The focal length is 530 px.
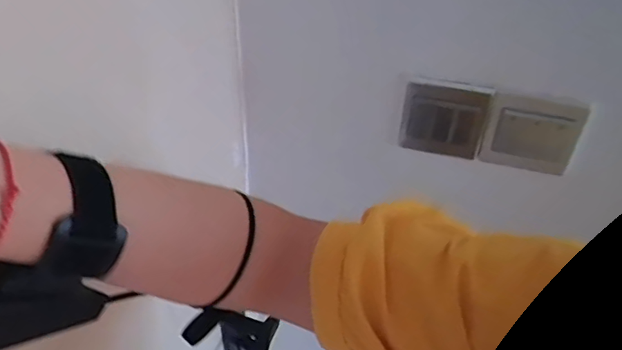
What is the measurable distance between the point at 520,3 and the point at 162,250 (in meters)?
0.307

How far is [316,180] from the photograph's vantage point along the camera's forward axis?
0.644 metres

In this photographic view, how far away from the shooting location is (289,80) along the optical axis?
0.556 metres

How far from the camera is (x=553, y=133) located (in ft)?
1.669

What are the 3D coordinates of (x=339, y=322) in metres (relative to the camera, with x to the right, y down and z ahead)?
(0.018, 0.090, 0.323)

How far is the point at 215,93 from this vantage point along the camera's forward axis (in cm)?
59.4

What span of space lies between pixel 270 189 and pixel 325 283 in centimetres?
35.3

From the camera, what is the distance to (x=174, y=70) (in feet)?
1.901

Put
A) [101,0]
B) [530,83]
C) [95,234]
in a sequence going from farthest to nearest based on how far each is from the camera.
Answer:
[101,0], [530,83], [95,234]

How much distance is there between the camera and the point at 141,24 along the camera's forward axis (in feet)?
1.799

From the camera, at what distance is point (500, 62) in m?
0.468

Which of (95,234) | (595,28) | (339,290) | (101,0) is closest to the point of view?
(95,234)

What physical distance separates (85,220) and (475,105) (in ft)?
1.292

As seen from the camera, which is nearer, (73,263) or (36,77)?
(73,263)

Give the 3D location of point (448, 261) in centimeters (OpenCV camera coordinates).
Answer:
(7.9, 5.0, 30.4)

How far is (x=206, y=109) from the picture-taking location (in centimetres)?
60.9

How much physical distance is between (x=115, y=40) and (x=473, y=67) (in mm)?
367

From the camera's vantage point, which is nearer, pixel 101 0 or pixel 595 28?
pixel 595 28

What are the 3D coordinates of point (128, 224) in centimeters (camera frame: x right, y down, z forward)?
(-10.6, 2.9, 30.7)

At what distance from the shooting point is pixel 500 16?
0.410 meters

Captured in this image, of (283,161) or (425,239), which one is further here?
(283,161)

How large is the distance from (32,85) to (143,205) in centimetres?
36.4

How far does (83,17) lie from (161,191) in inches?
12.80
